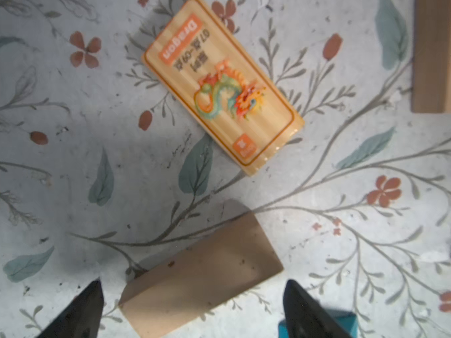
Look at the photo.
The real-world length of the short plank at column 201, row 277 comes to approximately 7.5 cm.
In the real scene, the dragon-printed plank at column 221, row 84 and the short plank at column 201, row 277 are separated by 7.8 cm, point to point.
